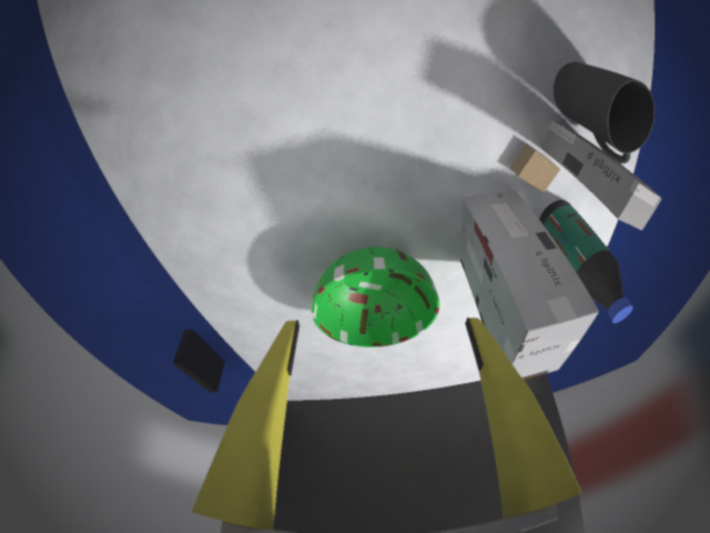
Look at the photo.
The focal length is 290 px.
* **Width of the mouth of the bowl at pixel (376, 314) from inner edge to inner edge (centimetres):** 15.9
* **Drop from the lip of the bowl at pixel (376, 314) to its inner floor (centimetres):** 7.2
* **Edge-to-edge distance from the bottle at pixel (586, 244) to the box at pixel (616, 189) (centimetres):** 6.2
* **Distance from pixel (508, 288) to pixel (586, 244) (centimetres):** 15.3
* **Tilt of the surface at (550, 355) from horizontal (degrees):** 0
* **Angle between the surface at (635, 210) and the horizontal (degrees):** 0
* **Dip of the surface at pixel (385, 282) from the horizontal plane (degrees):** 0
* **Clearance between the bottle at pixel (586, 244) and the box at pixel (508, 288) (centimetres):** 4.7
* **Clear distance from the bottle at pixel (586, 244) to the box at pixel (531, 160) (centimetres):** 4.6
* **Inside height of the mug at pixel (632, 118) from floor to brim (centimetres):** 9.4
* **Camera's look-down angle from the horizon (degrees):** 46
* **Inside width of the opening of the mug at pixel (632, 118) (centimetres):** 7.4
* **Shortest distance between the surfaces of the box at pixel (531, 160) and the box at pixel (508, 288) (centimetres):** 2.2
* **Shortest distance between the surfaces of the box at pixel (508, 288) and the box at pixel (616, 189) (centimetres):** 6.5
